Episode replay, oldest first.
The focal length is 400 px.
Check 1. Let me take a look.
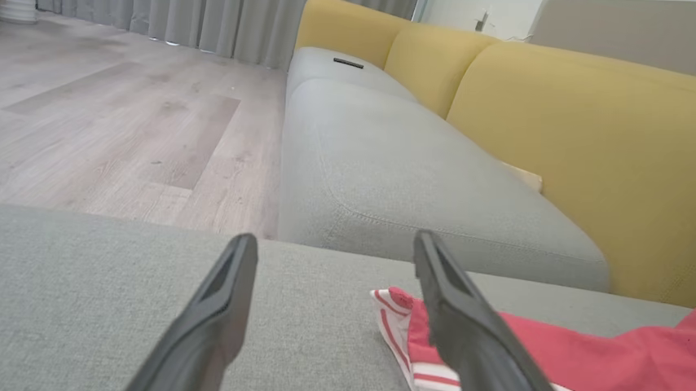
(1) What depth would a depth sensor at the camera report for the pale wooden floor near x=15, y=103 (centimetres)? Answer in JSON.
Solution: {"answer_cm": 139}
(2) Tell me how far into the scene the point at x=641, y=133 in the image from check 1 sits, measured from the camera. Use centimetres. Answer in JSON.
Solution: {"answer_cm": 78}
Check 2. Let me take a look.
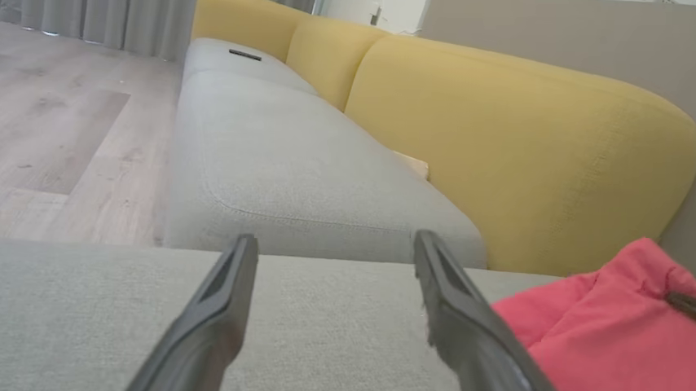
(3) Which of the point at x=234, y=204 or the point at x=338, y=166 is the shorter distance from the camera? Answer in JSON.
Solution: {"answer": "point at x=234, y=204"}
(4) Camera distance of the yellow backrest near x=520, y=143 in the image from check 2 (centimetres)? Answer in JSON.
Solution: {"answer_cm": 82}
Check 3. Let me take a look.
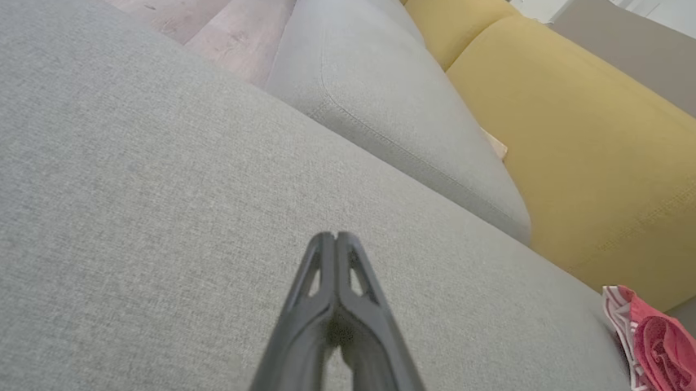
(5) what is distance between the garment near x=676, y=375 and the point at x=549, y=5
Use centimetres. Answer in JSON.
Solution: {"answer_cm": 189}
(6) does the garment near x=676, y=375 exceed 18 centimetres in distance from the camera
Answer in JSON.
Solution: {"answer": true}
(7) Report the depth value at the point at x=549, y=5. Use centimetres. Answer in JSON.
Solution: {"answer_cm": 186}
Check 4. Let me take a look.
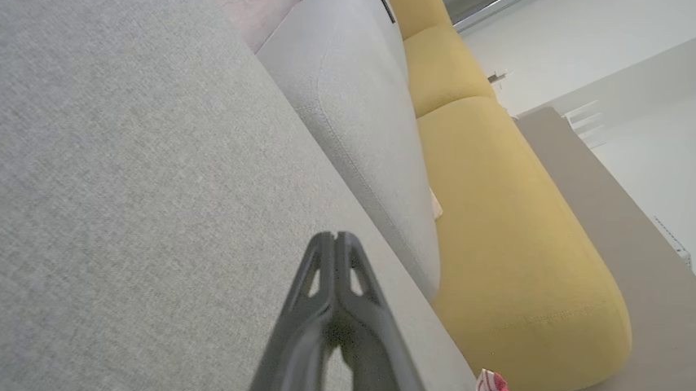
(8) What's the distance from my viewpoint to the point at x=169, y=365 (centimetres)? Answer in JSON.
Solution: {"answer_cm": 16}
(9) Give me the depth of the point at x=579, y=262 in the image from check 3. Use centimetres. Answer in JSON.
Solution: {"answer_cm": 79}
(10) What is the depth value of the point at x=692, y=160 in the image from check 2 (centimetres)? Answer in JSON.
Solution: {"answer_cm": 74}
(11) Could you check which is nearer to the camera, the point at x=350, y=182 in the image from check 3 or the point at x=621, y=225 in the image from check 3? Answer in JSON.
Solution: {"answer": "point at x=350, y=182 in the image from check 3"}
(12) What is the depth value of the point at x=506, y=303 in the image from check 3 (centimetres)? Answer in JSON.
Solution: {"answer_cm": 37}
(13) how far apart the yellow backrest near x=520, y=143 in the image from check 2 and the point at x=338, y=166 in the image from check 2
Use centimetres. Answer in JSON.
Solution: {"answer_cm": 37}
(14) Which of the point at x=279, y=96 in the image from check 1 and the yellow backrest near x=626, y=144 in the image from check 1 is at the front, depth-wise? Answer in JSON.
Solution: {"answer": "yellow backrest near x=626, y=144 in the image from check 1"}
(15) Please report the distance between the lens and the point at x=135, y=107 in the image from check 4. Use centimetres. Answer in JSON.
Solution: {"answer_cm": 20}
